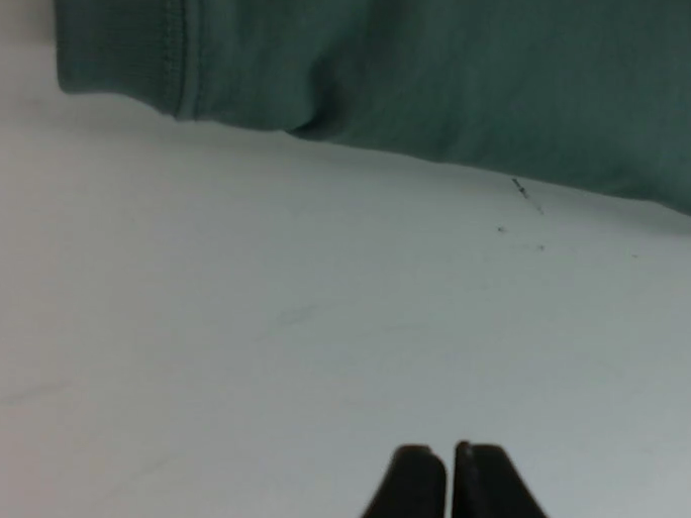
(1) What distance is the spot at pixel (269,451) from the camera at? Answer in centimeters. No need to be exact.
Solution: 25 centimeters
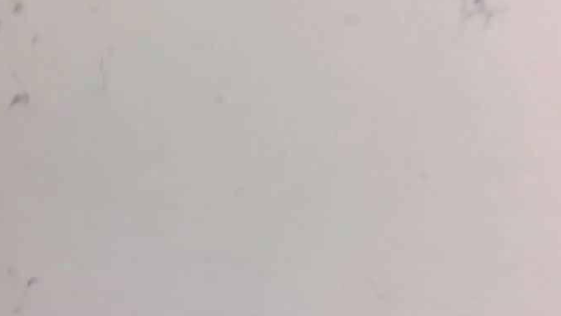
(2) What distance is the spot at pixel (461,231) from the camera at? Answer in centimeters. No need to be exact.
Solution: 27 centimeters
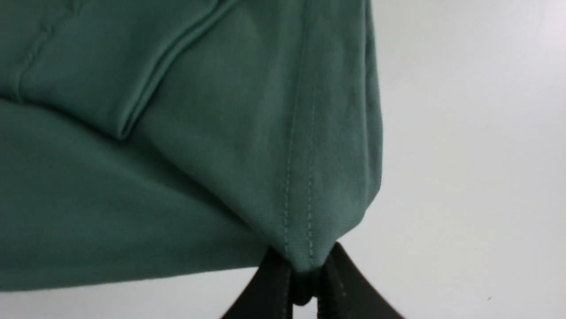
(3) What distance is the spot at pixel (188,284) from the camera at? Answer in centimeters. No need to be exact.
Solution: 26 centimeters
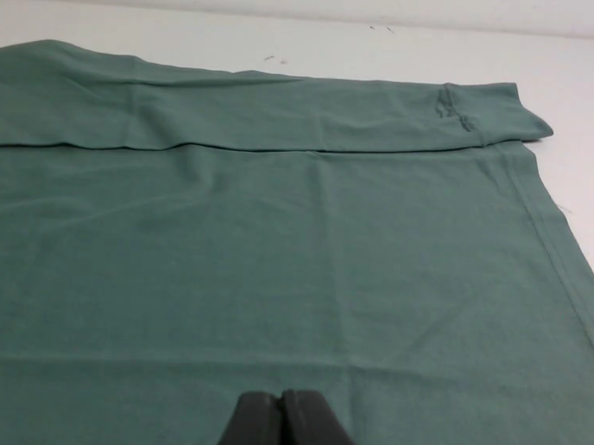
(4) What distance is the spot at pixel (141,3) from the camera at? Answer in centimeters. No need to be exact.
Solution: 79 centimeters
